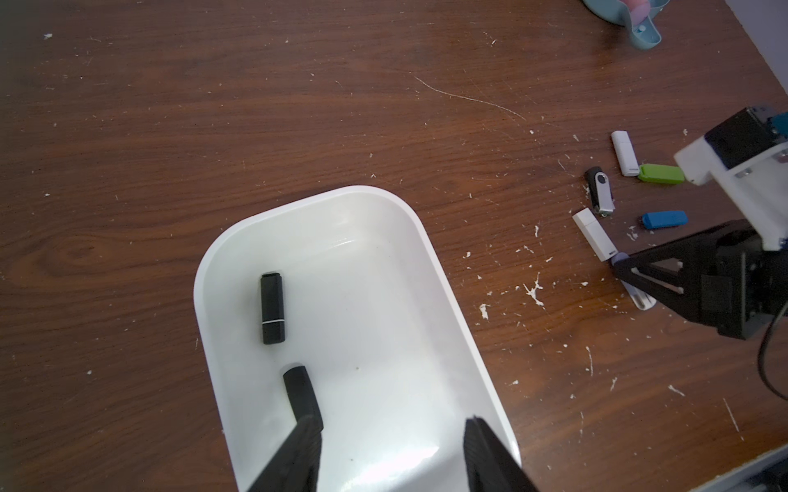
1. What's the forward offset of the white flash drive at pixel column 625, row 152 from the fingertips along the tool axis? Give it in mm. No need to be exact. Leave out the unit.
299
2. Where is the white flash drive at pixel column 625, row 152 left-right relative to the gripper fingers, and how far? Give it in mm. No need to be exact.
right: 287
